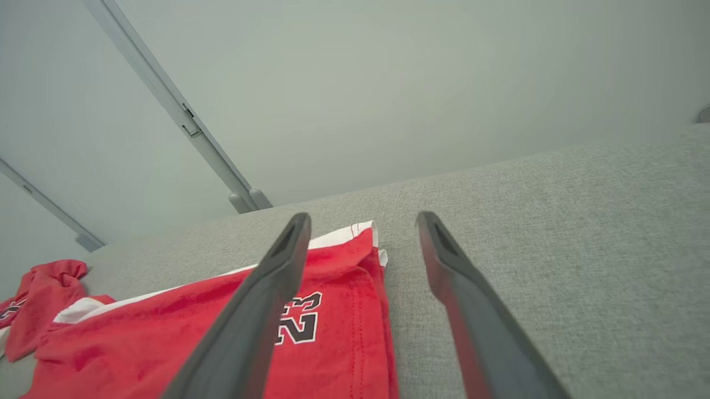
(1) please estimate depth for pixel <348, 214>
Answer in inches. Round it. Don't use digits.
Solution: eleven inches
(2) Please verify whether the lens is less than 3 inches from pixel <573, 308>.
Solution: no
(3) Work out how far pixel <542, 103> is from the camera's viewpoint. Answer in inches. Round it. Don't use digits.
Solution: seventeen inches
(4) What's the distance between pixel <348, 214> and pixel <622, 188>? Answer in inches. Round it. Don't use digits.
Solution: eight inches
